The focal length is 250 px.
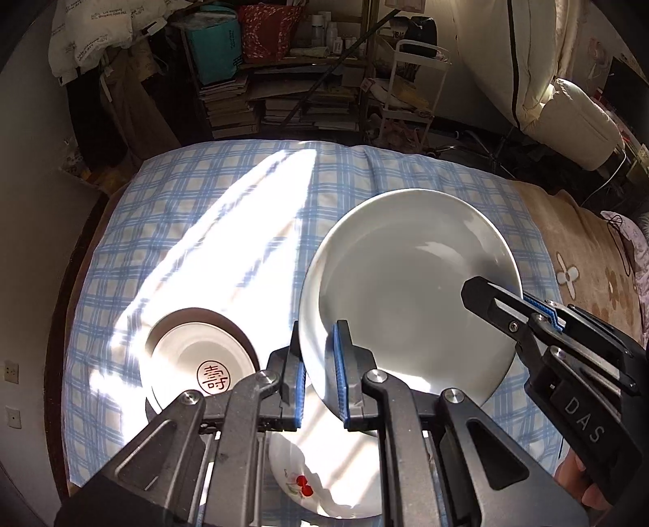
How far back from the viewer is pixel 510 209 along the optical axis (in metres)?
0.378

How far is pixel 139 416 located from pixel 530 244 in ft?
2.215

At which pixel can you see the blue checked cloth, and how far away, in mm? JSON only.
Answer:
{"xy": [203, 203], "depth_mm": 366}

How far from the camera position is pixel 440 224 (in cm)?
12.3

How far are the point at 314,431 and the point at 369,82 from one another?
3.286ft

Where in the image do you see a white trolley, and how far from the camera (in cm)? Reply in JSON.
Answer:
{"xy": [418, 81], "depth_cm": 79.5}

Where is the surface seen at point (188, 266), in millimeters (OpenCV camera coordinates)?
(-182, 4, 309)

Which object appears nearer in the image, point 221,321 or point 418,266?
point 418,266

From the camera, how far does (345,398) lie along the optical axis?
0.237ft

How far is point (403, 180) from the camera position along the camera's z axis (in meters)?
0.394

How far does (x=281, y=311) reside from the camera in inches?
11.35

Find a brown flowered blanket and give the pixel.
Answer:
(588, 276)

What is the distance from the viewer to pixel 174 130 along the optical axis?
2.687 feet

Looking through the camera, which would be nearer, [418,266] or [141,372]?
[418,266]

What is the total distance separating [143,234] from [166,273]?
103 mm

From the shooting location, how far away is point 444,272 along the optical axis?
13.6 centimetres

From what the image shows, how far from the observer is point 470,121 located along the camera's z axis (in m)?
1.093

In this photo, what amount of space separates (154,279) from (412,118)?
90.0cm

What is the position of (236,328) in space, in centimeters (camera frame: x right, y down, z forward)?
(-8.0, 6.1, 22.3)

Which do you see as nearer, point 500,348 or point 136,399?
point 500,348
